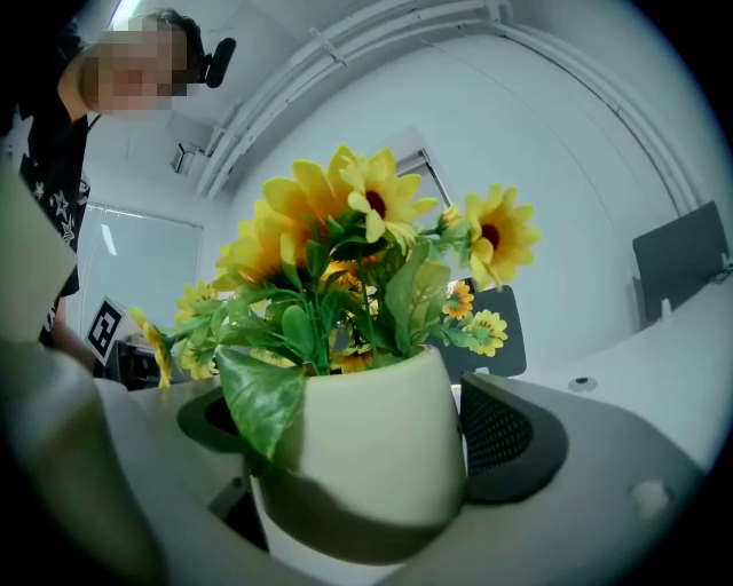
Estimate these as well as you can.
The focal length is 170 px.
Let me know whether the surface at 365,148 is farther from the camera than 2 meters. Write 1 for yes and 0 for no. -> 0
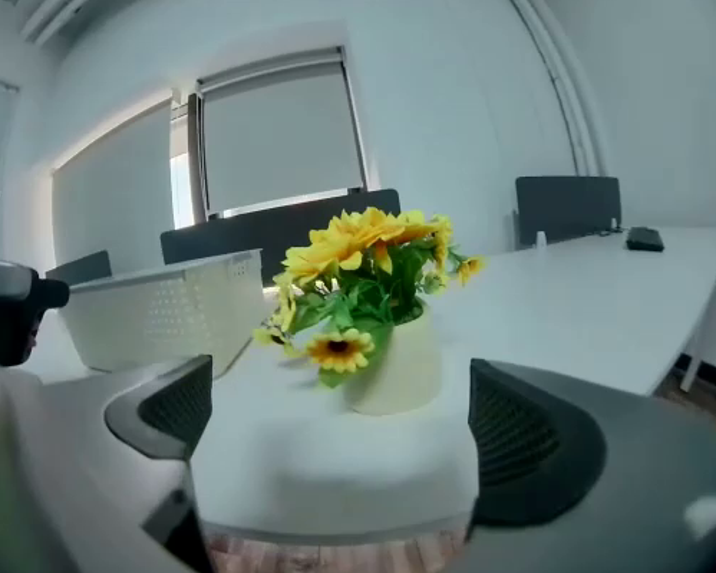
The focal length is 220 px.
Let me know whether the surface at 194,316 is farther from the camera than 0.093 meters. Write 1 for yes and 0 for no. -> 1
